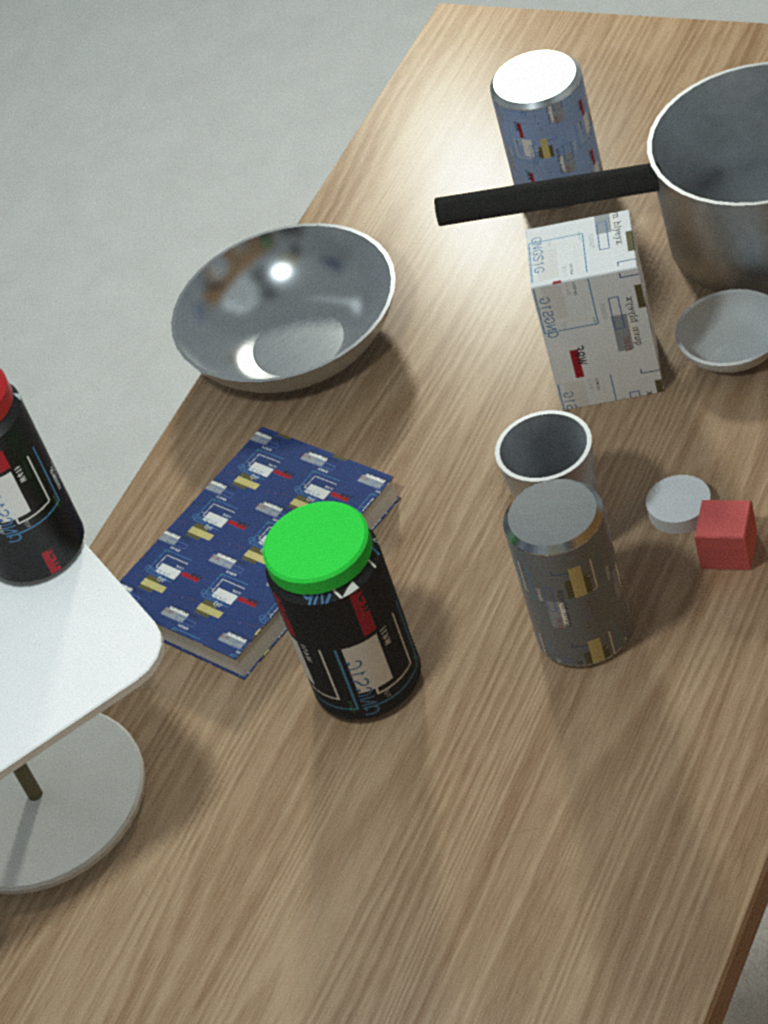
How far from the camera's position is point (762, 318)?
1.737 m

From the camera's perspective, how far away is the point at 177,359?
10.010ft

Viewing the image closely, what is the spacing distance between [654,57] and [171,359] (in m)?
1.186

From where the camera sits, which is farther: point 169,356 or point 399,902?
point 169,356

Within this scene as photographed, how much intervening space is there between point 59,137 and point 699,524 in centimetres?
209.0

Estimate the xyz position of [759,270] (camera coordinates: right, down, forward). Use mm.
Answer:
(282, -181, 1743)

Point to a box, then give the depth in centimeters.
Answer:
(594, 310), 166.2 centimeters

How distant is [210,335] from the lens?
6.099 ft

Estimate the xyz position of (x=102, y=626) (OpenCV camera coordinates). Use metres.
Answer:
(-0.178, 0.072, 1.465)

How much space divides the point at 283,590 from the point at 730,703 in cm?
30.0

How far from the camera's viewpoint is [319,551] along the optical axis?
1.488 meters

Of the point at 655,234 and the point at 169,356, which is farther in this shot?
the point at 169,356

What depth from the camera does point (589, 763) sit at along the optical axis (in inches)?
59.30

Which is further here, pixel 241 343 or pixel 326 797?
pixel 241 343

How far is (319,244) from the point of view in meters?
1.878

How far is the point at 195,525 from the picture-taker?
1.710 m

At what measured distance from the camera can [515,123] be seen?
183.4 cm

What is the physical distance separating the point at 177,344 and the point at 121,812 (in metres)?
0.417

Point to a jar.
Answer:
[341,610]
